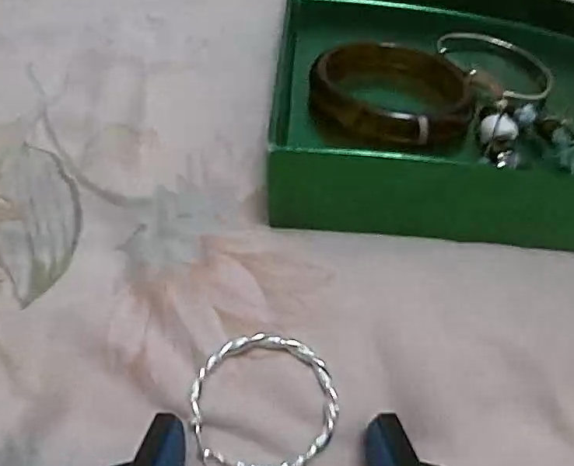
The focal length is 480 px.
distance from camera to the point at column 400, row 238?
Roughly 0.159 meters.
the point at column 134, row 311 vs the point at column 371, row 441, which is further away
The point at column 134, row 311, by depth.
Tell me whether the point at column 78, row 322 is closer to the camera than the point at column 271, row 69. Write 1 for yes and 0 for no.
1
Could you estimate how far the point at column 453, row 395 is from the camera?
Depth: 0.122 meters.
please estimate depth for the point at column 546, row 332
I'd say 0.136 meters.
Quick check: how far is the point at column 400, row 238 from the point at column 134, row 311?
~0.089 meters
